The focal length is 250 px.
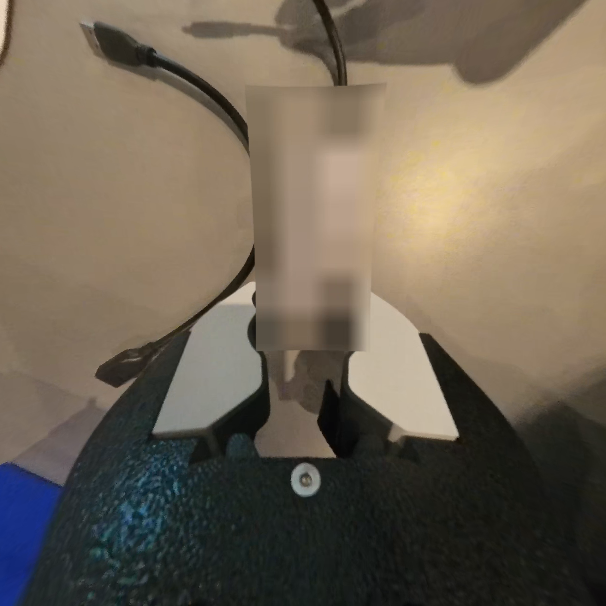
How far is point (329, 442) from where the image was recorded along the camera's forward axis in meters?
0.17

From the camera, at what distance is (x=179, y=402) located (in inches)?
2.68

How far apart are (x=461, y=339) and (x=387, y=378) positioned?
10.5 centimetres

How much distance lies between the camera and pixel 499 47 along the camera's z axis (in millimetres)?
134

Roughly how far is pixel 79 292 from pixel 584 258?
319mm

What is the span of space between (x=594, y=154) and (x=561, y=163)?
1.6cm

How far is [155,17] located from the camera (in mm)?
155

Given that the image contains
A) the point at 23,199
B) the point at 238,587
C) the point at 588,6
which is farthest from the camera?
the point at 23,199

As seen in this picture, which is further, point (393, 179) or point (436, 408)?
point (393, 179)

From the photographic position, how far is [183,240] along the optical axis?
16.9cm

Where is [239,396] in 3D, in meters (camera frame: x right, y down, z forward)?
(-0.017, 0.026, 0.070)

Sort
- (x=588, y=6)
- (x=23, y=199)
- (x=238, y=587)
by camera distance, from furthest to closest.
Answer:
(x=23, y=199)
(x=588, y=6)
(x=238, y=587)

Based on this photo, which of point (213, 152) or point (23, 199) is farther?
point (23, 199)

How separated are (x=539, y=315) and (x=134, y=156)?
0.877 feet

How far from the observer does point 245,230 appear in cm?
16.3

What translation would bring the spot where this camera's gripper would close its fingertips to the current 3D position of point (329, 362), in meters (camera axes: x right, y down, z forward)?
(0.016, 0.048, 0.021)

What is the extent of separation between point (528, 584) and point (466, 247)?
14.5 cm

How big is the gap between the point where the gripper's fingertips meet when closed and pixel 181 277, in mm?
88

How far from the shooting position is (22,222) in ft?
0.60

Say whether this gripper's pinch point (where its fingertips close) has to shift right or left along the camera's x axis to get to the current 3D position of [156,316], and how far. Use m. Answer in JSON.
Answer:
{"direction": "left", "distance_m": 0.103}

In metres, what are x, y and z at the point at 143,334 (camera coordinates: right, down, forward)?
(-0.113, 0.022, 0.180)

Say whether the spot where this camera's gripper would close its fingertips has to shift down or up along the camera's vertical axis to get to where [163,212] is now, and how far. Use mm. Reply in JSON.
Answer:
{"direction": "up", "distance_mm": 51}

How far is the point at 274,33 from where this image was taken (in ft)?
0.48

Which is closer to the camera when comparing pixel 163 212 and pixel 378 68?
pixel 378 68

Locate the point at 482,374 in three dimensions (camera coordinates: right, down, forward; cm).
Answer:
(10.8, 4.3, 15.3)

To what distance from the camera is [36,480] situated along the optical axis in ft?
0.66

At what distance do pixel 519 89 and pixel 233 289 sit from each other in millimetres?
194
